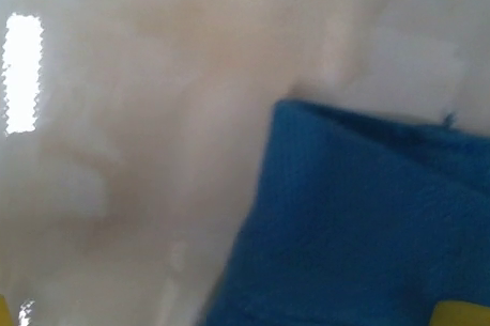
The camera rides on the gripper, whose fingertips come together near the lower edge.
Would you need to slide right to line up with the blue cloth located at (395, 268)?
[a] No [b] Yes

[b] Yes

